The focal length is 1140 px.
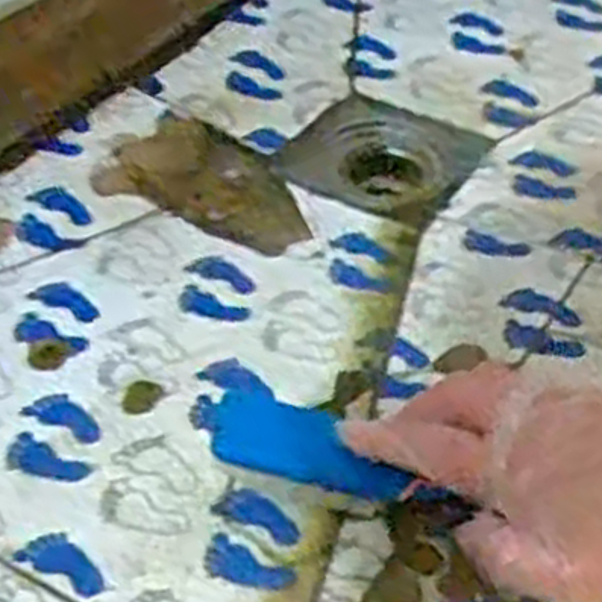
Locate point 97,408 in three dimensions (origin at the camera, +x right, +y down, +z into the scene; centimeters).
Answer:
(-8.9, 4.8, 50.9)

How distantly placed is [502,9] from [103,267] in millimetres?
368

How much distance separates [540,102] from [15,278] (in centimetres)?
34.8

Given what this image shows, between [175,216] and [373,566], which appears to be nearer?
[373,566]

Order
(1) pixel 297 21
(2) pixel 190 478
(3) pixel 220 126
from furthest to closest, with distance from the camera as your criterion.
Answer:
(1) pixel 297 21
(3) pixel 220 126
(2) pixel 190 478

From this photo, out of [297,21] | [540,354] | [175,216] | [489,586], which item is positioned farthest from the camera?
[297,21]

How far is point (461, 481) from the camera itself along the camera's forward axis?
43.7 centimetres

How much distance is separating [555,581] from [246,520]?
127 millimetres

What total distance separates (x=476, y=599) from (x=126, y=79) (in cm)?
40.9

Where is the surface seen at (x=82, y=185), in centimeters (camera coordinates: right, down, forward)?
(-12.0, -6.3, 63.4)

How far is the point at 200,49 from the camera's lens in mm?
741

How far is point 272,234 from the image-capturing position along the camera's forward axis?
0.622m

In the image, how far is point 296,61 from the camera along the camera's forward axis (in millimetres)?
750

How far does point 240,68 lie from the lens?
735mm

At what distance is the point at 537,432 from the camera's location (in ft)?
1.431

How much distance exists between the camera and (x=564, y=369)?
1.711 feet

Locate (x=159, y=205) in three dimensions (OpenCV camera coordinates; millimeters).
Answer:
(-78, -53, 636)

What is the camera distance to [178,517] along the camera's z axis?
464mm

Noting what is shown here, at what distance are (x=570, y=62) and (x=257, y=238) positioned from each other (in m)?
0.272

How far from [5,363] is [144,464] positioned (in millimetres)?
92

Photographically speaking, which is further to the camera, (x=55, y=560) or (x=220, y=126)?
(x=220, y=126)

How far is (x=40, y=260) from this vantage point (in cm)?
58.9

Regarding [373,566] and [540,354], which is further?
[540,354]
